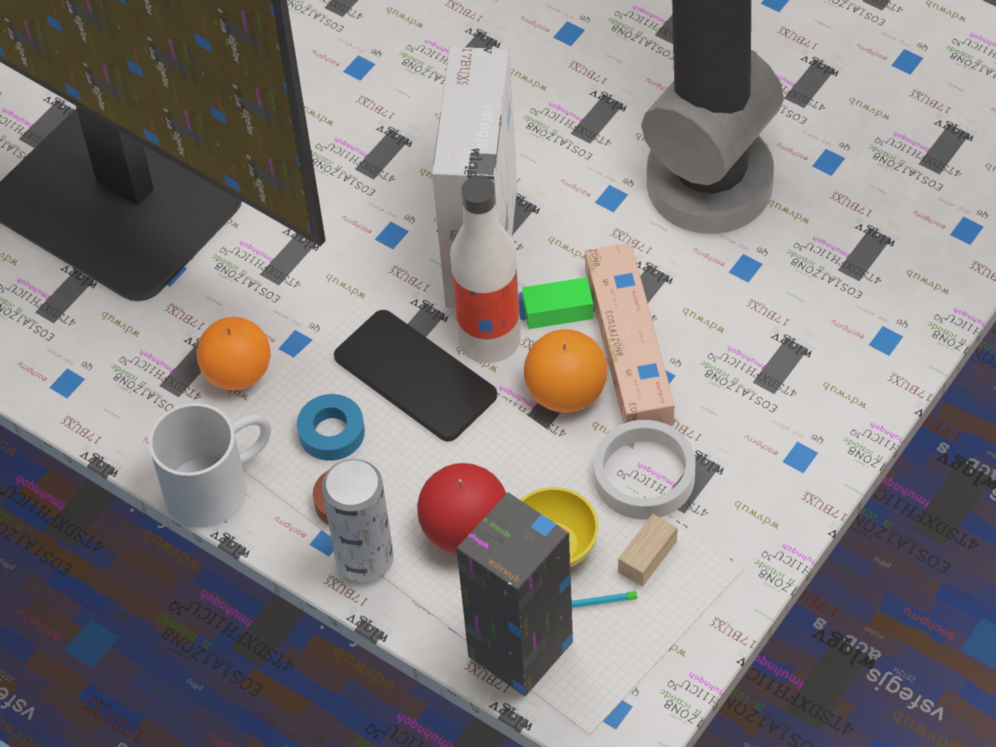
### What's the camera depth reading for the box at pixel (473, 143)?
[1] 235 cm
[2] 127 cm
1

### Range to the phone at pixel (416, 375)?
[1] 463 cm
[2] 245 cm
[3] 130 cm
2

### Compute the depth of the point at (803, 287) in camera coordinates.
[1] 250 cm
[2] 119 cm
1

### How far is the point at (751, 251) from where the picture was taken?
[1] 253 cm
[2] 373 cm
1

